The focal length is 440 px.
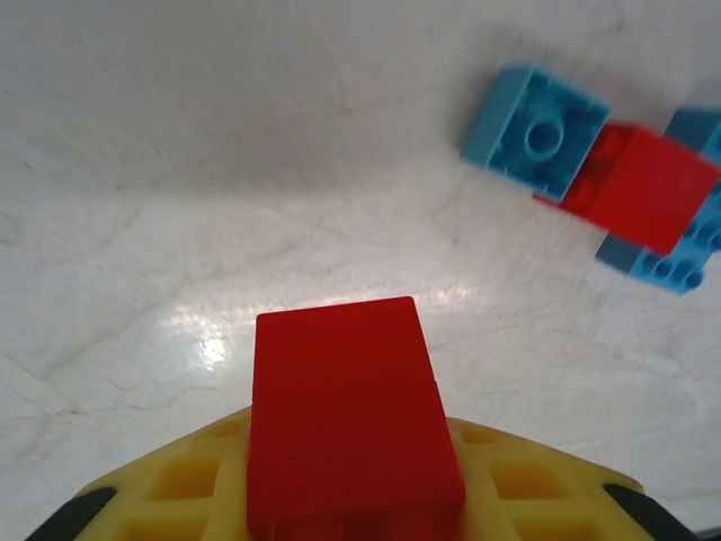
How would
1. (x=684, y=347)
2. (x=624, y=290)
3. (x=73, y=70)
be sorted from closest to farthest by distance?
(x=73, y=70)
(x=624, y=290)
(x=684, y=347)

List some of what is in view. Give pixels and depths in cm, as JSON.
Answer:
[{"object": "red plastic studded brick", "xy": [343, 417], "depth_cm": 7.1}]

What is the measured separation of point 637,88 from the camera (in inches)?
6.18

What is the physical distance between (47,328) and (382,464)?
139 mm

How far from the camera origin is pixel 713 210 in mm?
159

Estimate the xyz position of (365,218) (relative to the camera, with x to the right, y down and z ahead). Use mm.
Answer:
(4, -19, 157)

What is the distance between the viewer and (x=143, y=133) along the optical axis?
133 millimetres

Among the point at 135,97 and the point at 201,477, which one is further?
the point at 135,97

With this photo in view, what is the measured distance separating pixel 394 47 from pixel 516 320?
118 mm

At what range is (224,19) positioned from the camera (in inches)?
4.95

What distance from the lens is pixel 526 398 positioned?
20.6 centimetres

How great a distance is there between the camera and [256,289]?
159 mm

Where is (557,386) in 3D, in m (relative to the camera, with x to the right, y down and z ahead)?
(0.095, 0.054, 0.206)

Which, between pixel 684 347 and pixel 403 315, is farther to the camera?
pixel 684 347

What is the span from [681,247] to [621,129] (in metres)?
0.062

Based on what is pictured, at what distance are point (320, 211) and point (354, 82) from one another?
4.3cm

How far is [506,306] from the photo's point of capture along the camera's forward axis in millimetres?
183

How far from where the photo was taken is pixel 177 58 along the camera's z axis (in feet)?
0.417
